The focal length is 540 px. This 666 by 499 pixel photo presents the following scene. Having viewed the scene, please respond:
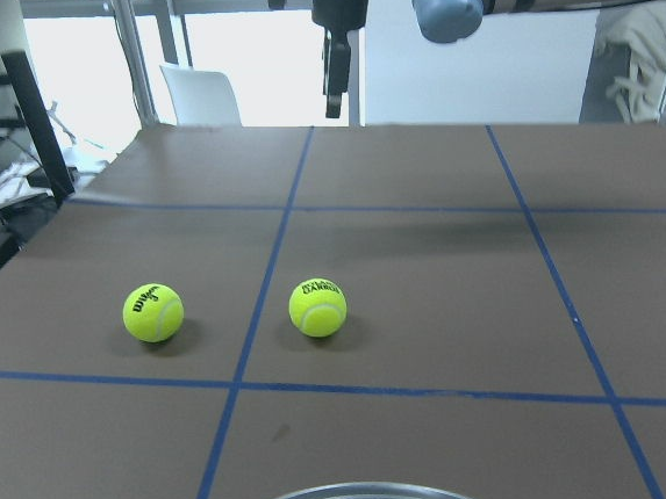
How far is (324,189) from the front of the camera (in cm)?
98.3

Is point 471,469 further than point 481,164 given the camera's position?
No

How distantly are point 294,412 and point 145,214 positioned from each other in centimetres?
51.5

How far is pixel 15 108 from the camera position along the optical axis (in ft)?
3.488

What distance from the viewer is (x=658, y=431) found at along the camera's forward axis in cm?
52.5

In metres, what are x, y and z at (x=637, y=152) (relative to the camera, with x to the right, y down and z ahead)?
(0.617, -0.197, 1.088)

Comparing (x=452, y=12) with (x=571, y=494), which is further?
(x=452, y=12)

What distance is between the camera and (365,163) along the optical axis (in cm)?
107.7

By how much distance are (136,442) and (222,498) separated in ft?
0.369

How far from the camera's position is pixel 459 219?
2.881ft

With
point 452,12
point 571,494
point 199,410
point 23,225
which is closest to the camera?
point 571,494

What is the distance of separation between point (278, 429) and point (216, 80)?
1.659 metres

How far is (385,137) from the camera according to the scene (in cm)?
118.8

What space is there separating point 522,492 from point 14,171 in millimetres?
1211

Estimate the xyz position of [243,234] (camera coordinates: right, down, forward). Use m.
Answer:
(-0.142, -0.023, 0.857)

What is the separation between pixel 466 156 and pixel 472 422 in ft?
2.211

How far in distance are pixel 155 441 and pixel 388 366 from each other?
0.256 m

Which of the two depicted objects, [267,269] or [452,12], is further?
[267,269]

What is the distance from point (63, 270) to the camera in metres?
0.785

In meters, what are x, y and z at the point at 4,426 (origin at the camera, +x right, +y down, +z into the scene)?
(-0.336, 0.181, 0.551)

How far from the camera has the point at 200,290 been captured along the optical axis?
0.737 m

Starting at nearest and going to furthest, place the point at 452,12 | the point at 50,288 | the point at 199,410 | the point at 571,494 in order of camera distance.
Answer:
the point at 571,494, the point at 199,410, the point at 452,12, the point at 50,288

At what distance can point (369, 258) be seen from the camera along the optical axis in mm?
792
